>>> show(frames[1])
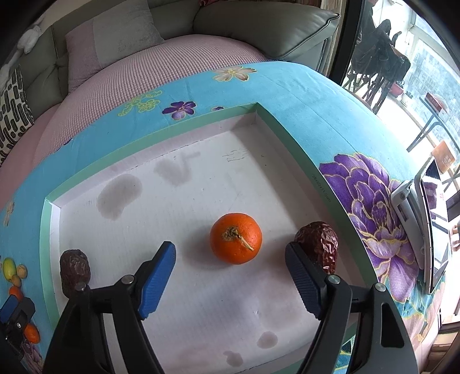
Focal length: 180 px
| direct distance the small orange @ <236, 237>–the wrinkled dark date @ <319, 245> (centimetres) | 6 |
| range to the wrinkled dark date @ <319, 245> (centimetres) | 10 |
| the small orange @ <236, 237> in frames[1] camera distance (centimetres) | 11 |
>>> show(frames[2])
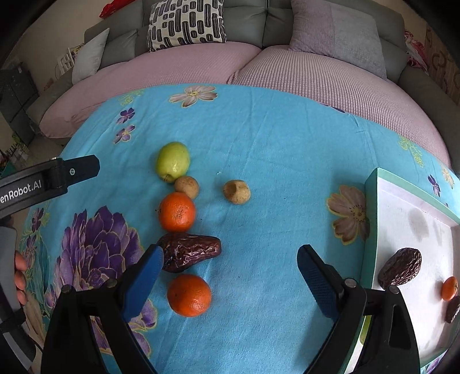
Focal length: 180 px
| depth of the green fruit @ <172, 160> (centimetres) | 18 |
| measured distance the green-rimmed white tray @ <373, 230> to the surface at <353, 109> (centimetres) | 30 |
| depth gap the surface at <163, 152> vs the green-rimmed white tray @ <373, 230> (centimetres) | 6 |
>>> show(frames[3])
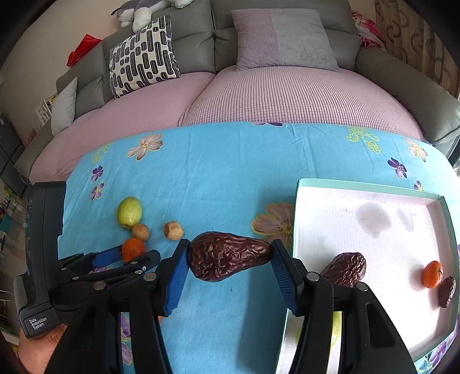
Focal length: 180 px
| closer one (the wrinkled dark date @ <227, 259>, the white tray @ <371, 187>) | wrinkled dark date |
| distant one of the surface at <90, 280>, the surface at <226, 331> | surface at <226, 331> |
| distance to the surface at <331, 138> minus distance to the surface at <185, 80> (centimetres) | -36 |
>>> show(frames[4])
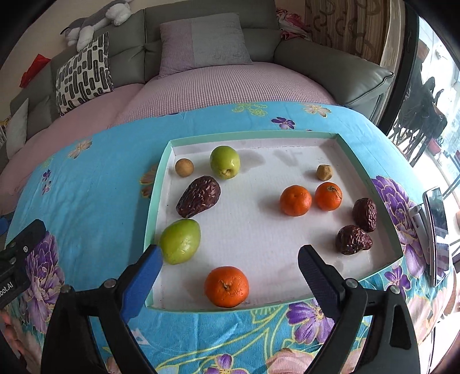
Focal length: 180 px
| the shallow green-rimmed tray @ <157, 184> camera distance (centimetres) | 21 |
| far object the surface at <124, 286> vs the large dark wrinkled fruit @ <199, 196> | large dark wrinkled fruit @ <199, 196> |
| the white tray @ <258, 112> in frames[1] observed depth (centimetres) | 18 |
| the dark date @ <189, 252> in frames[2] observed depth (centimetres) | 13 |
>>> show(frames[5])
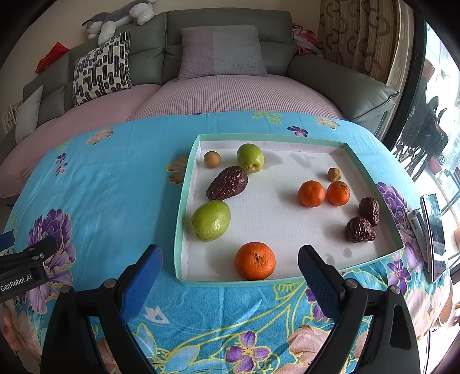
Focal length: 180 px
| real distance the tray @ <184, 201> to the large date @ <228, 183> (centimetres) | 6 |
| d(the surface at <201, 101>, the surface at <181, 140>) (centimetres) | 22 |
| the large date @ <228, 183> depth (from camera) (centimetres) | 21 |
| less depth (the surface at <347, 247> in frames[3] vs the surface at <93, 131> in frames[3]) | surface at <347, 247> in frames[3] |
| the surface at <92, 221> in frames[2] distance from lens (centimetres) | 17 |
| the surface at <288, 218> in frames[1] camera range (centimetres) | 14 |
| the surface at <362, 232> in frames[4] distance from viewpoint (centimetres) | 15 |
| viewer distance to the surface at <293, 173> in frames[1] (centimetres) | 16 |
